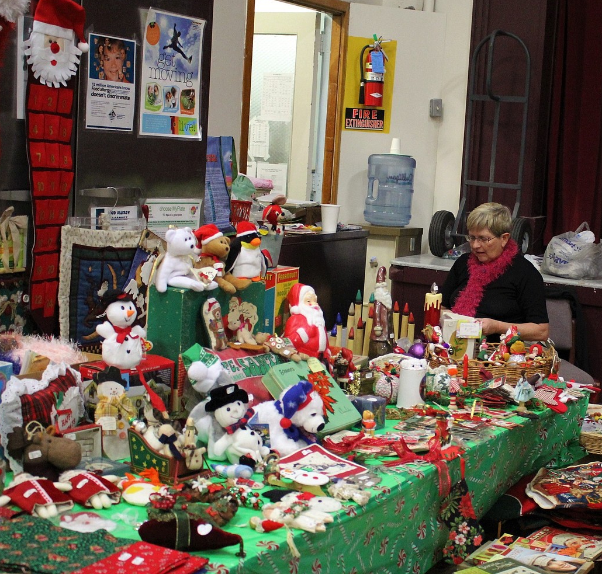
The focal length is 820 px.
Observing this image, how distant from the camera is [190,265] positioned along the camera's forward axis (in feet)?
6.99

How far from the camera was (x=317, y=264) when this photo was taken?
4311mm

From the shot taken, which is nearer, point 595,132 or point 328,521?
point 328,521

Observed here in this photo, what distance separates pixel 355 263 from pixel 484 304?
1.29m

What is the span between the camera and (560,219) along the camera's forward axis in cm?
564

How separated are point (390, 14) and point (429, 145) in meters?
0.92

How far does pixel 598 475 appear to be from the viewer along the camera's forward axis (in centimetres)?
266

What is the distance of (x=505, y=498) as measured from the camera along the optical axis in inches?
99.8

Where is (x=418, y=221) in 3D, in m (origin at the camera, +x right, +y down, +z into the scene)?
(0.83, -0.47, 5.87)

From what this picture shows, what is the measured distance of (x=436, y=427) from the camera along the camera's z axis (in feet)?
7.24

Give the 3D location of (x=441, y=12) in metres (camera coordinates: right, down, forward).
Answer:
(0.97, -1.89, 5.70)

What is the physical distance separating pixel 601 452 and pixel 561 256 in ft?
6.74

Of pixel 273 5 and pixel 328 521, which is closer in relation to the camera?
pixel 328 521

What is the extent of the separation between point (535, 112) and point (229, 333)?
12.6 feet

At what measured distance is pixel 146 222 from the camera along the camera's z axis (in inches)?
109

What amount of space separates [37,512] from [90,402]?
418mm

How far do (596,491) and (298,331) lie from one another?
3.46ft

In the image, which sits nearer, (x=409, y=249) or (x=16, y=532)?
(x=16, y=532)

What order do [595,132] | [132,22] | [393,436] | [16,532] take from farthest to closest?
[595,132], [132,22], [393,436], [16,532]

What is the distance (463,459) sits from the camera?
2138 mm

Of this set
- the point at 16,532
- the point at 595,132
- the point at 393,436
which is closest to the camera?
the point at 16,532

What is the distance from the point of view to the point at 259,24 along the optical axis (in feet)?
18.7

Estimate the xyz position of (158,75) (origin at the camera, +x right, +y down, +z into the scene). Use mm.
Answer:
(-473, -700, 2725)
